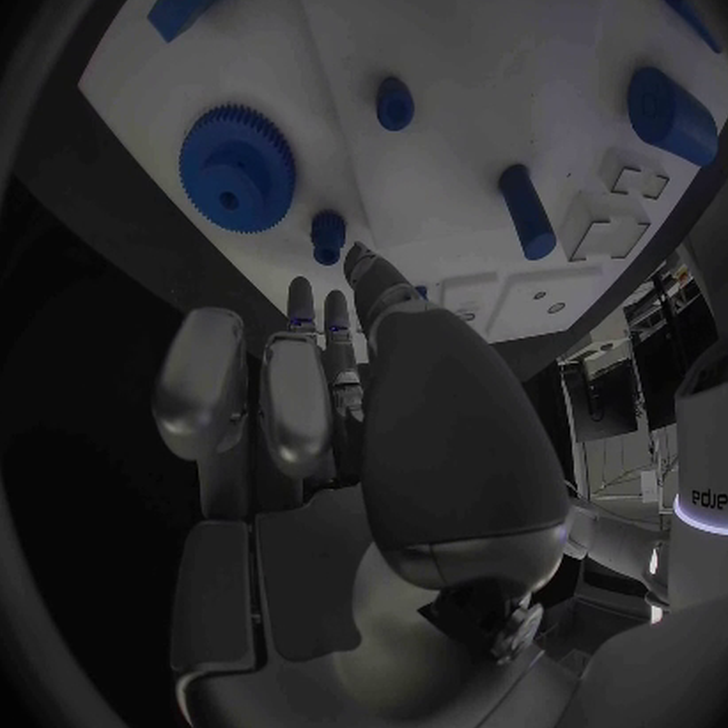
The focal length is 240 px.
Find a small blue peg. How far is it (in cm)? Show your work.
Position in the image: (326, 238)
Edges: (310, 237), (344, 237)
Apparent size = 344 - 310 = 34 px
Actual size ~ 2.0 cm
Depth = focal length * actual size / apparent size = 240 * 2.0 / 34 = 14.1 cm
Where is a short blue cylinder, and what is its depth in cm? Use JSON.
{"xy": [525, 209], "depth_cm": 9.0}
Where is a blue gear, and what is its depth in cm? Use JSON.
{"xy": [240, 162], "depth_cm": 8.4}
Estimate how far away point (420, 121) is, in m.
0.082
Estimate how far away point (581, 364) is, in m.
1.271
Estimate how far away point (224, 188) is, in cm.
8.8
